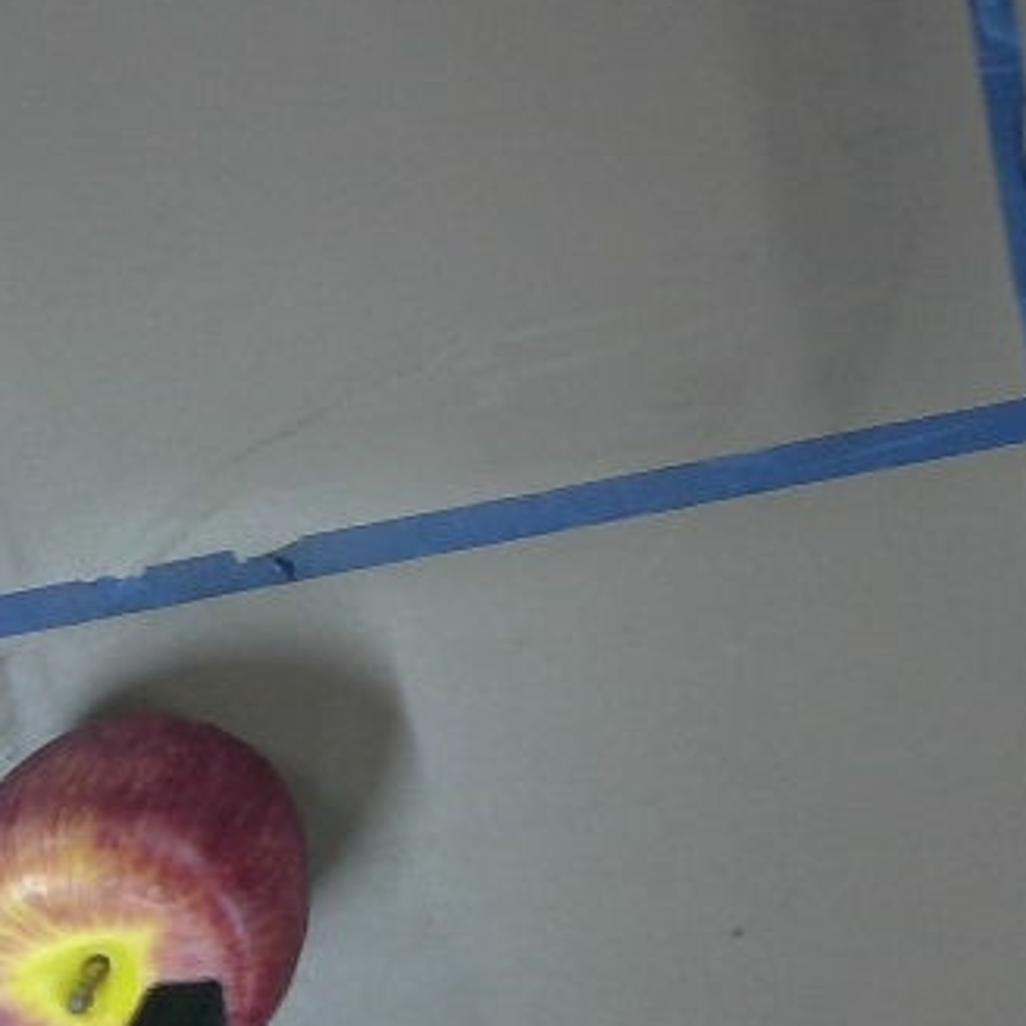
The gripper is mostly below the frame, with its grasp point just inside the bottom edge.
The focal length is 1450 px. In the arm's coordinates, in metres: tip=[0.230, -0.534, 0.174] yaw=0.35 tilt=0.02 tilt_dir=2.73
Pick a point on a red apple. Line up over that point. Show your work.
Red apple: at (132, 858)
Where the gripper would land: (620, 658)
Gap right in the picture ≈ -0.097 m
Gap up in the picture ≈ -0.024 m
Picture right, in the arm's axes = (cos(yaw), sin(yaw)) = (cos(0.35), sin(0.35)) = (0.939, 0.343)
Picture up, in the arm's axes = (-sin(yaw), cos(yaw)) = (-0.343, 0.939)
Move = gap right × picture right + gap up × picture up = -0.097 × (0.939, 0.343) + (-0.024) × (-0.343, 0.939) = (-0.083, -0.056) m
Target = tip + move = (0.230, -0.534) + (-0.083, -0.056) = (0.147, -0.590) m
Length of the move = √((-0.083)² + (-0.056)²) = 0.100 m
Lined up to begin with (within 0.02 m)? 0.100 ≥ 0.02, so no
